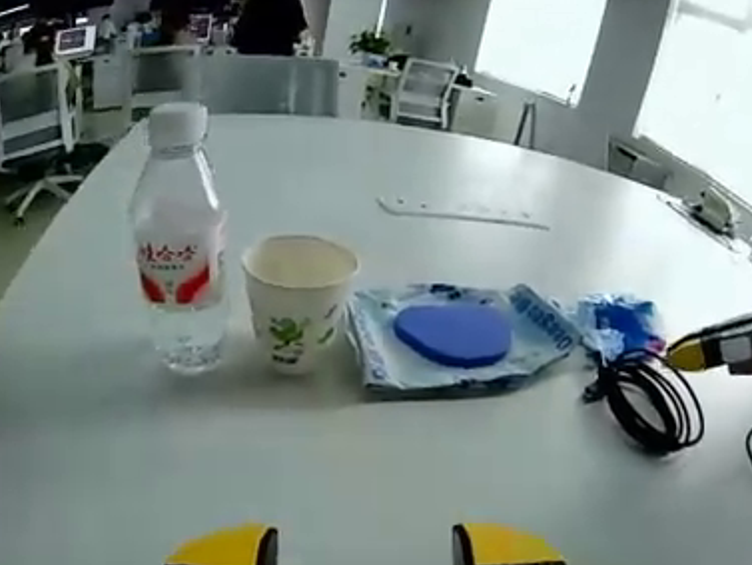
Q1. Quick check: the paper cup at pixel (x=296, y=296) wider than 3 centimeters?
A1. yes

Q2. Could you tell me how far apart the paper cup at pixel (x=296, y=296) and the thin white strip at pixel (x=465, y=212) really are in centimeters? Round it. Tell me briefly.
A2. roughly 43 centimeters

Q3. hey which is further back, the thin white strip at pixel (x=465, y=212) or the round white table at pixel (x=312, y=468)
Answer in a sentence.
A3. The thin white strip is further away.

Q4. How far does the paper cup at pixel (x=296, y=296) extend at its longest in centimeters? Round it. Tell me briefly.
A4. Estimated 10 centimeters.

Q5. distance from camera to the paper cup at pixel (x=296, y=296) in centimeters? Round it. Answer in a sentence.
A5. Its depth is about 24 centimeters.

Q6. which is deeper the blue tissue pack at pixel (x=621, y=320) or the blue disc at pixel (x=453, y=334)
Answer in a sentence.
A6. My answer is the blue tissue pack.

